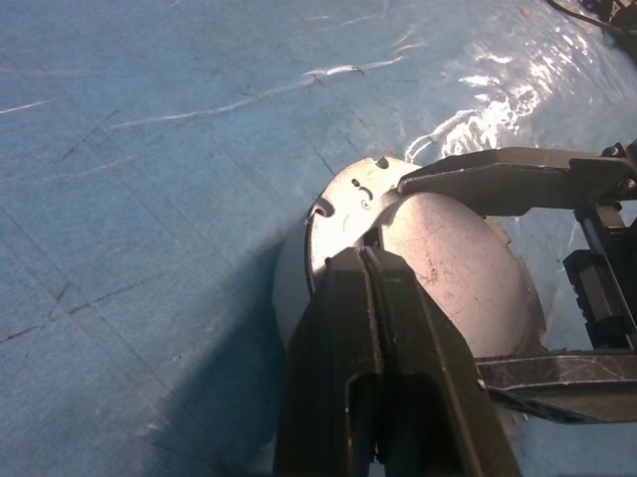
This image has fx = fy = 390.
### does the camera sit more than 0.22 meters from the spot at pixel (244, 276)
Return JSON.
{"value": false}

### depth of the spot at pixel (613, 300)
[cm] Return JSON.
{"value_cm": 11.8}

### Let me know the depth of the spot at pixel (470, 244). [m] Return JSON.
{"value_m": 0.125}

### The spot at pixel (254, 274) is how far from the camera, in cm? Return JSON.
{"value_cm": 13.4}

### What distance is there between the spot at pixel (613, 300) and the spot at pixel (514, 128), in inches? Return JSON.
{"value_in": 8.2}

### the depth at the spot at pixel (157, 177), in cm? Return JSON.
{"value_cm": 13.6}

